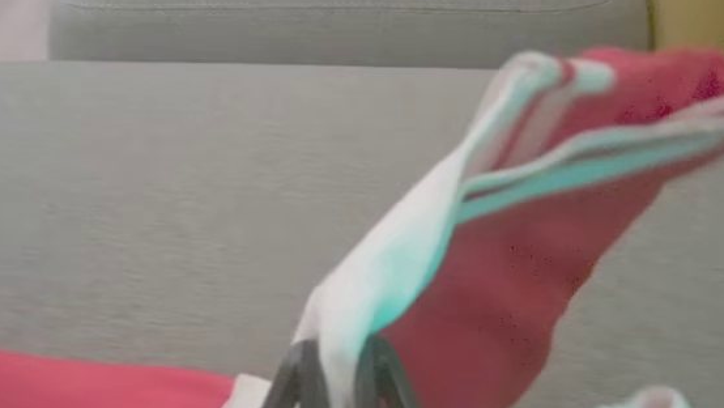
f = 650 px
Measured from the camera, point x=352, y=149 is 353 mm away.
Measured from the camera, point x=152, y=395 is 231 mm away.
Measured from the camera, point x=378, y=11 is 571 mm away.
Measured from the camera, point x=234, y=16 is 588 mm away.
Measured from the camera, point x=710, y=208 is 310 mm away.
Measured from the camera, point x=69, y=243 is 308 mm away.
